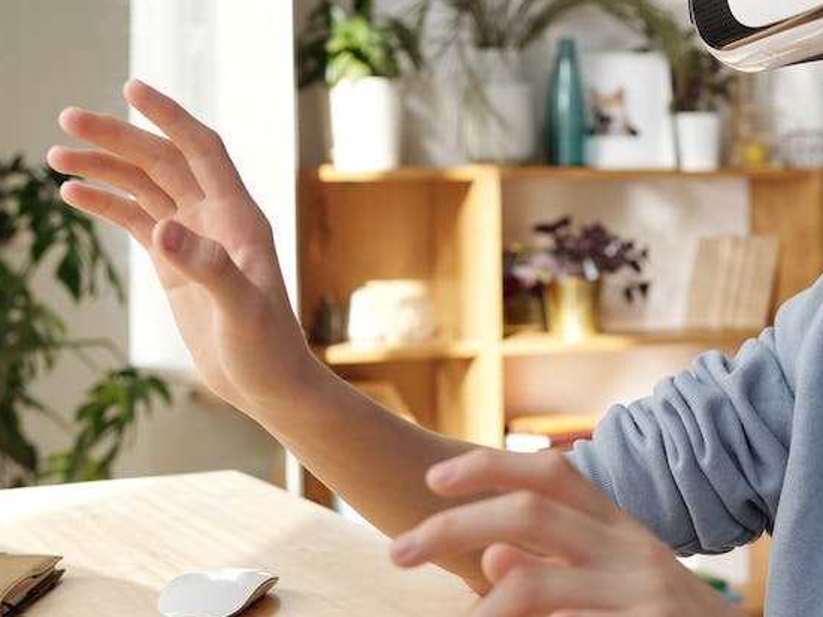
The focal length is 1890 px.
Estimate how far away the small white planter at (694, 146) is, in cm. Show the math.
Endpoints: (697, 111), (697, 173)
Physical size ~ 13.1 cm
Apparent size = 173 - 111 = 62 px
Depth = focal length * physical size / apparent size = 1890 * 13.1 / 62 = 399.3 cm
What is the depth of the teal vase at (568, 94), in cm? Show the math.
Endpoints: (566, 37), (566, 168)
Physical size ~ 27.0 cm
Apparent size = 168 - 37 = 131 px
Depth = focal length * physical size / apparent size = 1890 * 27.0 / 131 = 389.5 cm
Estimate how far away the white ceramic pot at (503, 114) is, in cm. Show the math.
Endpoints: (499, 52), (499, 164)
Physical size ~ 22.9 cm
Apparent size = 164 - 52 = 112 px
Depth = focal length * physical size / apparent size = 1890 * 22.9 / 112 = 386.4 cm
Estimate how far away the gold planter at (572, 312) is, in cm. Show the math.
Endpoints: (572, 275), (572, 342)
Physical size ~ 13.8 cm
Apparent size = 342 - 275 = 67 px
Depth = focal length * physical size / apparent size = 1890 * 13.8 / 67 = 389.3 cm
